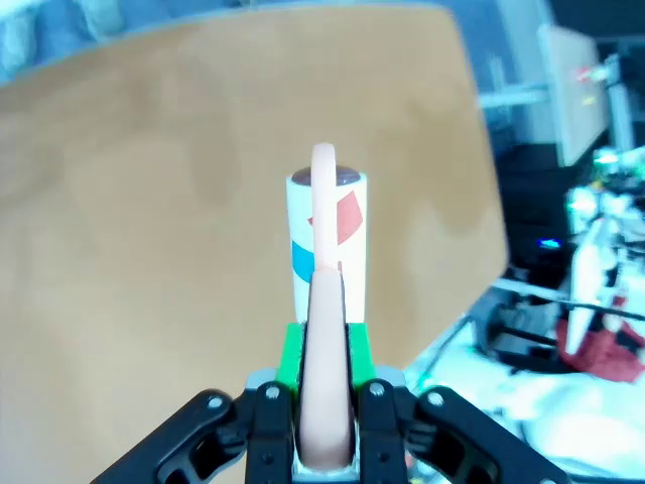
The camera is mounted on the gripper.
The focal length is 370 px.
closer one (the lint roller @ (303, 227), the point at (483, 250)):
the lint roller @ (303, 227)
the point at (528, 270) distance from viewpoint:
226.5 centimetres
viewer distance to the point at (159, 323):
35.7 centimetres
